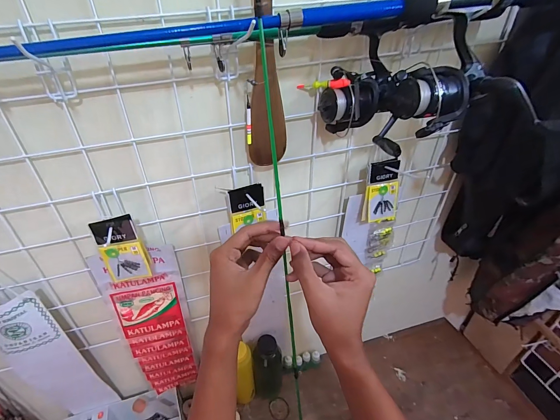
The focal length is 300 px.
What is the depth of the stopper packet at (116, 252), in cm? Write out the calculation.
Edges: (110, 218), (134, 279)
Actual size ≈ 8.5 cm
Apparent size = √((134 − 110)² + (279 − 218)²) = 66 px
Distance from the camera = focal length × actual size ÷ apparent size = 300 × 8.5 ÷ 66 = 38.6 cm
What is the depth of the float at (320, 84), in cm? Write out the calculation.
Edges: (296, 88), (350, 82)
Actual size ≈ 6.7 cm
Apparent size = √((350 − 296)² + (88 − 82)²) = 54 px
Distance from the camera = focal length × actual size ÷ apparent size = 300 × 6.7 ÷ 54 = 37.2 cm
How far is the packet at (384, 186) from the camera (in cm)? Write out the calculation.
Edges: (384, 160), (378, 222)
Actual size ≈ 9.8 cm
Apparent size = √((384 − 378)² + (222 − 160)²) = 62 px
Distance from the camera = focal length × actual size ÷ apparent size = 300 × 9.8 ÷ 62 = 47.4 cm
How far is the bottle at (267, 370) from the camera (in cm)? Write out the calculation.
Edges: (266, 334), (270, 398)
Actual size ≈ 14.7 cm
Apparent size = √((270 − 266)² + (398 − 334)²) = 64 px
Distance from the camera = focal length × actual size ÷ apparent size = 300 × 14.7 ÷ 64 = 68.9 cm
